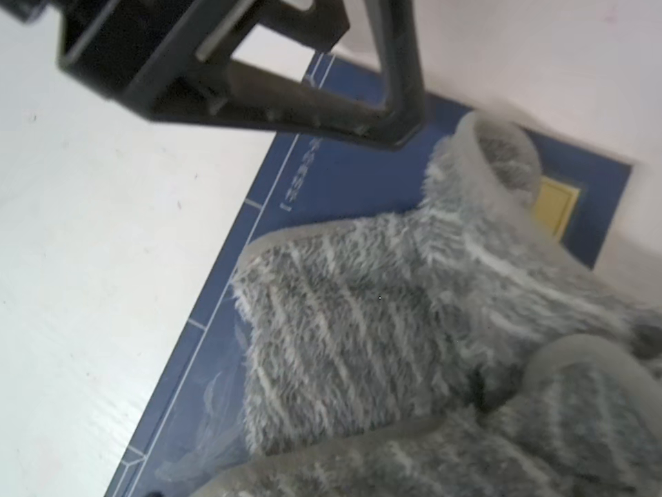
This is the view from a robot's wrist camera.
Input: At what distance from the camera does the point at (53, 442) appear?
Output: The camera's distance to the point at (53, 442) comes out to 0.194 metres.
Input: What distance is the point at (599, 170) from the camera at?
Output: The point at (599, 170) appears at a camera distance of 0.174 metres.
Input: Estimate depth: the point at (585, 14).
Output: The range from the camera to the point at (585, 14) is 0.185 metres.
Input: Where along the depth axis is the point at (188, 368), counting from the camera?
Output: The camera is separated from the point at (188, 368) by 0.188 metres.
